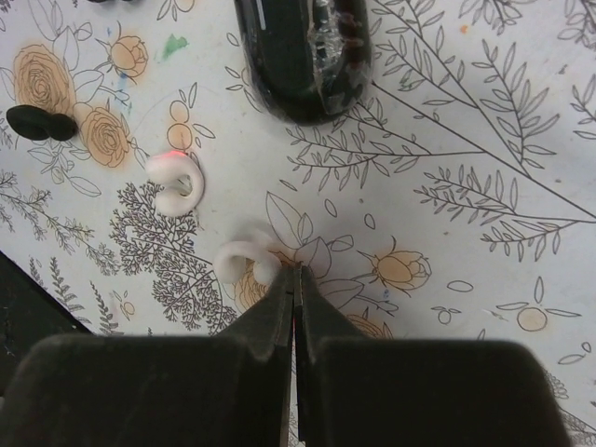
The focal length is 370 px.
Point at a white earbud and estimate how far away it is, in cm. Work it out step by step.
Location: (164, 168)
Edge pixels: (168, 152), (185, 213)
Size in the image = sqrt((185 - 168)**2 + (213 - 152)**2) = 63 px
Real size ~ 2.7 cm
Distance from the camera = focal length * real size / size in the image = 370 * 2.7 / 63 = 15.9 cm
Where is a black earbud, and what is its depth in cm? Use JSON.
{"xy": [35, 125], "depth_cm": 16.0}
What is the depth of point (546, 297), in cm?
12.2
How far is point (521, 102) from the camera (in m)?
0.11
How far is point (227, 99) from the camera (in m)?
0.14
